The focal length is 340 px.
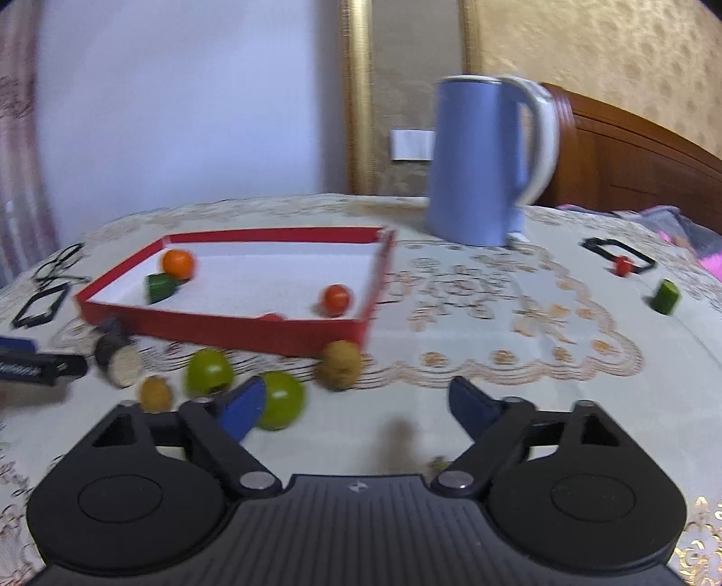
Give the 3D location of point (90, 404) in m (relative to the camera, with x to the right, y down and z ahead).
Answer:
(-0.200, 0.077, 0.185)

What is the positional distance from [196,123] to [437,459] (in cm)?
109.6

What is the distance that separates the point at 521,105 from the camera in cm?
33.8

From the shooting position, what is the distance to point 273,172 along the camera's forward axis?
0.963 metres

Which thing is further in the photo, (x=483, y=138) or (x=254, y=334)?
(x=483, y=138)

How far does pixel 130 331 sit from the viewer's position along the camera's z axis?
10.19 inches

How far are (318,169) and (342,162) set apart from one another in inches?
2.92

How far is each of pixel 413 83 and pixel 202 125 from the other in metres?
0.644

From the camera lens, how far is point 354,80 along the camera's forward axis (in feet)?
2.508

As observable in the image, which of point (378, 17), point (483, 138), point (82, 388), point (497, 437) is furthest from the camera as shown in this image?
point (378, 17)

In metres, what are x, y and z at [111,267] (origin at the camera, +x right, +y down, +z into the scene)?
(-0.385, -0.053, 0.423)

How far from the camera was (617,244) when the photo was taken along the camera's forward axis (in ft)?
1.424

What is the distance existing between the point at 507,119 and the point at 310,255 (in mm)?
300

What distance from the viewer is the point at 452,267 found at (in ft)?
1.193

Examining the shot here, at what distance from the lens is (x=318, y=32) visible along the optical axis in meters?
0.763

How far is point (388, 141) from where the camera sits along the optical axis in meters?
0.865

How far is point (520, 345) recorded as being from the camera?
0.237 m

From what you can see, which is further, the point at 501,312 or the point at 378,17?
the point at 378,17

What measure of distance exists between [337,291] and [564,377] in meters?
0.186

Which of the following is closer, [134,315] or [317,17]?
[134,315]

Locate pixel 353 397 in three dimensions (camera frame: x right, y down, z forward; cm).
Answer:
(-0.3, 5.9, 20.3)

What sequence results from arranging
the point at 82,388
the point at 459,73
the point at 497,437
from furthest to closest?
the point at 459,73 → the point at 82,388 → the point at 497,437

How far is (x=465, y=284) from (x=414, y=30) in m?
0.837
